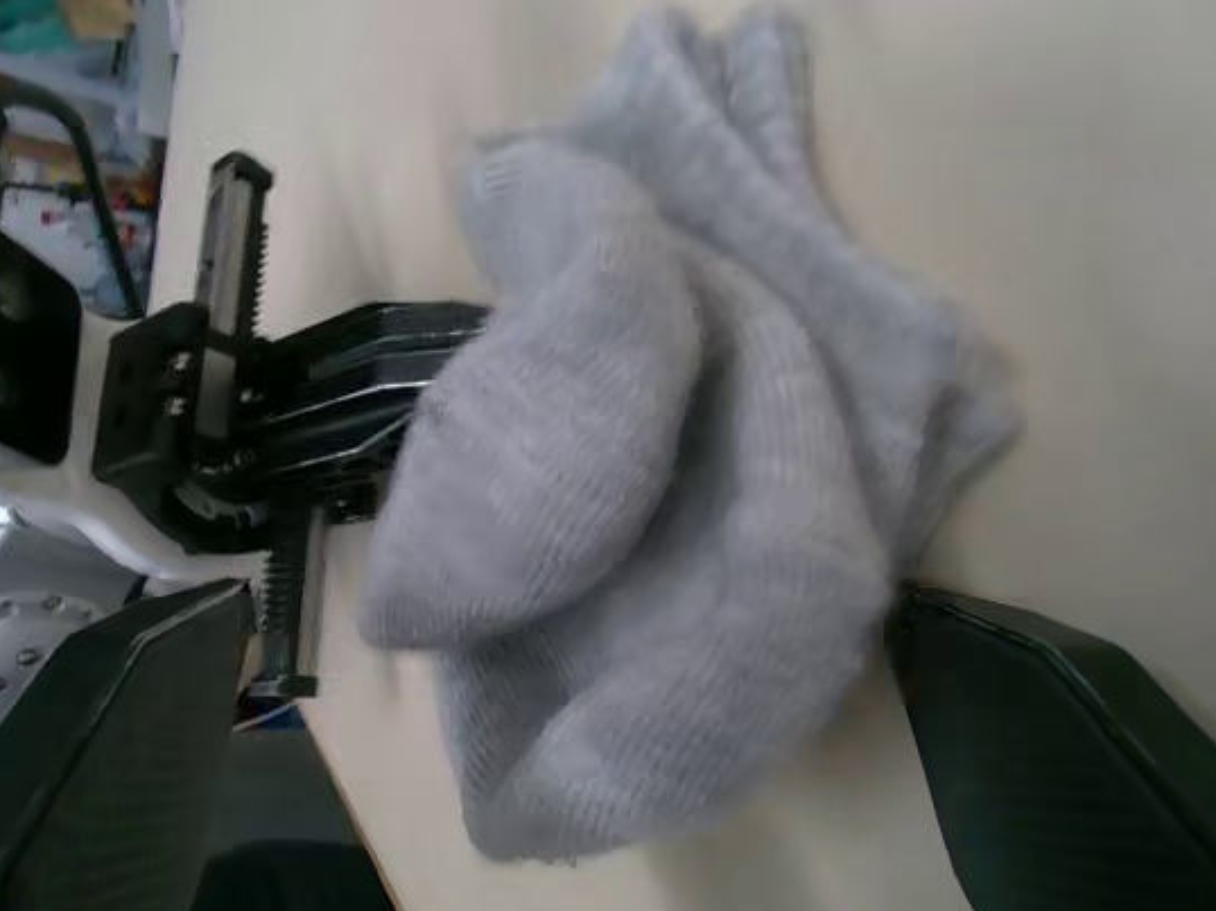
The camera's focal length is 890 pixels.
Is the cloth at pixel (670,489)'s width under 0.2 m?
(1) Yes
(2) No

1

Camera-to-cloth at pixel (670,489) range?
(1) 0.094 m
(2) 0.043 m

1

